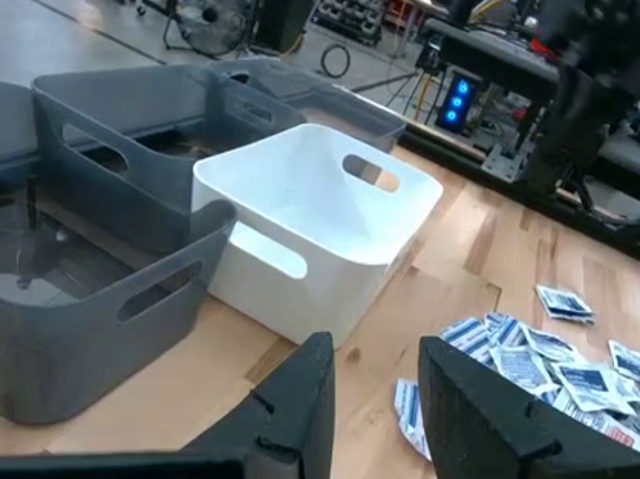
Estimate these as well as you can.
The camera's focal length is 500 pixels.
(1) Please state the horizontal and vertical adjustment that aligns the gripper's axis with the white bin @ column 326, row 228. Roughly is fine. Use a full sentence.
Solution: The in-plane displacement from the gripper axis to the white bin @ column 326, row 228 amounts to 2 cm to the left and 8 cm down.
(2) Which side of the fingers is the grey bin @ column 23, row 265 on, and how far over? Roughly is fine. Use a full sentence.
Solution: The left/right displacement of the grey bin @ column 23, row 265 relative to the tool tip is 22 cm to the left.
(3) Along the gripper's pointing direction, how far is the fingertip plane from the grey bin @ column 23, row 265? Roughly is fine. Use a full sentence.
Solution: Along where the gripper points, the separation between its tips and the grey bin @ column 23, row 265 is 22 cm.
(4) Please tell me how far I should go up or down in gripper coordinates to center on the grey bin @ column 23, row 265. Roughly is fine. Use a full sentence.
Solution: For the arm to point straight at the grey bin @ column 23, row 265, its up/down shift in the gripper frame is 6 cm down.
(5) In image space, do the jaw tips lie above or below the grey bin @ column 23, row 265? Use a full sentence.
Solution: In the picture, the jaw tips are below the grey bin @ column 23, row 265.
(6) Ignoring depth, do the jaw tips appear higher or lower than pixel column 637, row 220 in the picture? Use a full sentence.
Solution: In the picture, the jaw tips appear lower than pixel column 637, row 220.
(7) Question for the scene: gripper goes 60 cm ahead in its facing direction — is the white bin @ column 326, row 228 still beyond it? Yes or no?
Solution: no
